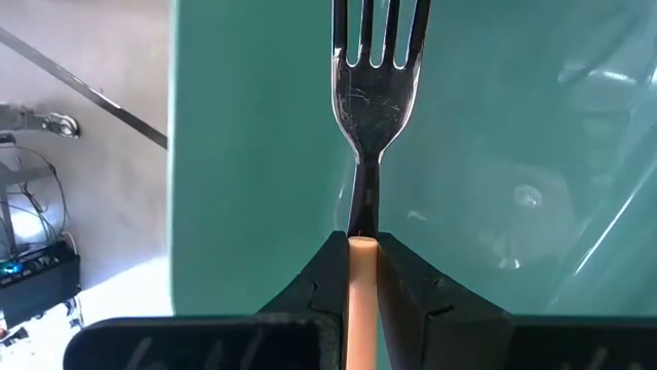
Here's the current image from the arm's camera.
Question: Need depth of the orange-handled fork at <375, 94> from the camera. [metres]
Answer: 0.092 m

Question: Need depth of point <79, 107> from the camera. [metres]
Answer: 1.964 m

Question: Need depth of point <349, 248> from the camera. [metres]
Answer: 0.094 m

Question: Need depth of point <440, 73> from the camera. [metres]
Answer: 0.175 m

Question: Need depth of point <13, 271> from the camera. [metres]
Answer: 2.428 m

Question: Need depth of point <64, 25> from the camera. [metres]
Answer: 1.784 m

